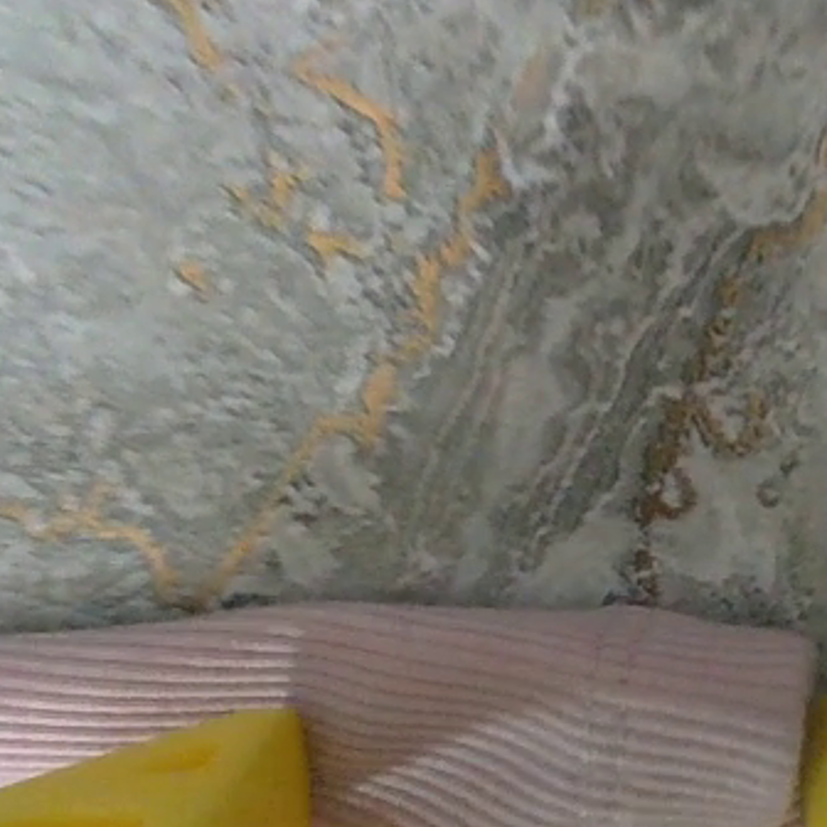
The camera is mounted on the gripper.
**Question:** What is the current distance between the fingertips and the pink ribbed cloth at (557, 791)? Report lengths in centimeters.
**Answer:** 0.4 centimeters.

